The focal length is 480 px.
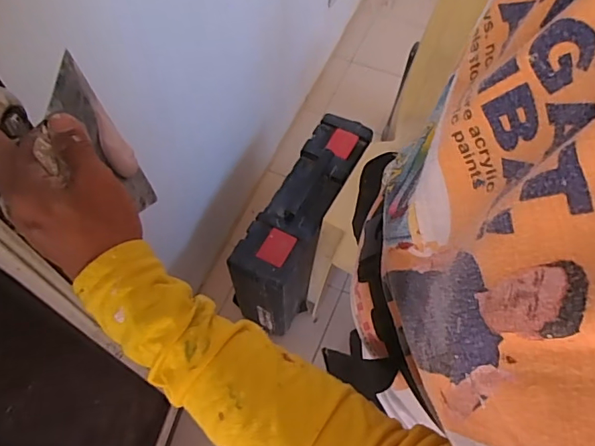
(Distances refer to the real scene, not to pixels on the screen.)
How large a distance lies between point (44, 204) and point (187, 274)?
116.8 cm

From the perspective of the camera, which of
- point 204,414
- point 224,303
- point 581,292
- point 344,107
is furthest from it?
point 344,107

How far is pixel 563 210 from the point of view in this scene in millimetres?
170

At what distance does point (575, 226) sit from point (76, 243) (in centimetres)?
27.7

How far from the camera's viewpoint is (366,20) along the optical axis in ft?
7.526

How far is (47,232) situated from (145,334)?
9.2cm

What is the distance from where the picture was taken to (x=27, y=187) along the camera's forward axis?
0.308 m

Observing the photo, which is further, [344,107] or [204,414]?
[344,107]

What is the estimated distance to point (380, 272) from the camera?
37.2cm

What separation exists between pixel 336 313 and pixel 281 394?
3.999ft

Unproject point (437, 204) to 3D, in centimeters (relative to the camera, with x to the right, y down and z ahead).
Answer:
(8.3, -1.1, 28.3)

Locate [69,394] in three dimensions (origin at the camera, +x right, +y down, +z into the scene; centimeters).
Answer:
(-35.1, 26.3, 73.4)

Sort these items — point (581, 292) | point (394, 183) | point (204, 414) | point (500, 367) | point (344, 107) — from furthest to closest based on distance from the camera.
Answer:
1. point (344, 107)
2. point (394, 183)
3. point (204, 414)
4. point (500, 367)
5. point (581, 292)

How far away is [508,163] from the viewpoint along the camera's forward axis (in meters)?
0.224

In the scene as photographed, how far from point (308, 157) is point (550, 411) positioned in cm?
111.1

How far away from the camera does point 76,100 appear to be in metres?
0.377

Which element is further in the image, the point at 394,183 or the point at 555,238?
the point at 394,183

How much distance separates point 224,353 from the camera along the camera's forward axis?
0.303 m

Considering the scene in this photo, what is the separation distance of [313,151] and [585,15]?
1.082m

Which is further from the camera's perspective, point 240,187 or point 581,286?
point 240,187

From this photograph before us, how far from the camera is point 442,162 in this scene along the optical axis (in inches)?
10.52

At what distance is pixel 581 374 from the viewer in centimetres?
15.8

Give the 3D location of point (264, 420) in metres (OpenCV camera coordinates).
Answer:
(-0.020, 0.121, 0.292)
